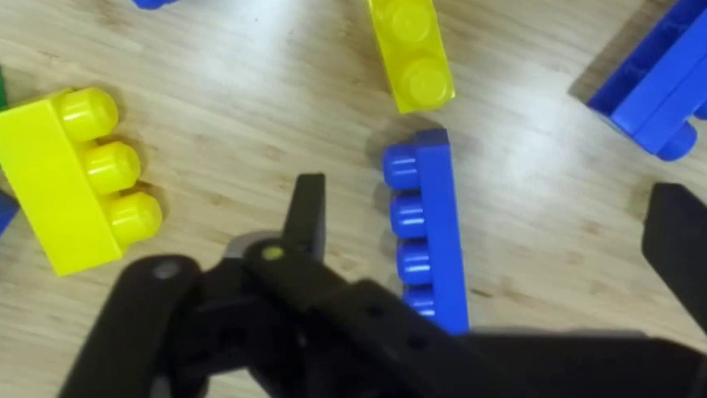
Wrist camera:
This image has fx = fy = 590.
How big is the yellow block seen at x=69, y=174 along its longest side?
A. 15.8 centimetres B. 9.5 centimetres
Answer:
B
